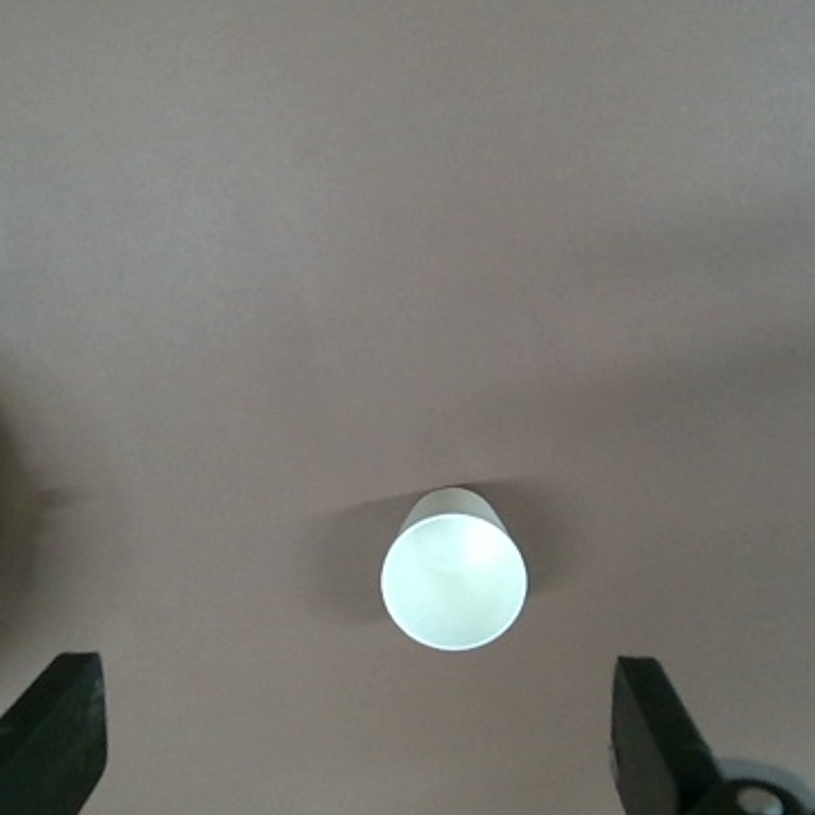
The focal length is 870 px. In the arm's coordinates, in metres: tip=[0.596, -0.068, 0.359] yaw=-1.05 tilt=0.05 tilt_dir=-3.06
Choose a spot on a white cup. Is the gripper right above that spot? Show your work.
White cup: pixel (442, 602)
Going straight down, the gripper lands at: (407, 401)
Error right in the picture ≈ 0.019 m
Error up in the picture ≈ -0.099 m
Picture right, in the arm's axes = (cos(yaw), sin(yaw)) = (cos(-1.05), sin(-1.05)) = (0.498, -0.867)
Picture up, in the arm's axes = (-sin(yaw), cos(yaw)) = (0.867, 0.498)
Move = error right × picture right + error up × picture up = 0.019 × (0.498, -0.867) + (-0.099) × (0.867, 0.498) = (-0.076, -0.066) m
New position = tip + move = (0.596, -0.068) + (-0.076, -0.066) = (0.520, -0.134) m
Distance to move = √((-0.076)² + (-0.066)²) = 0.101 m
Lined up (within 0.02 m)? 0.101 ≥ 0.02, so no
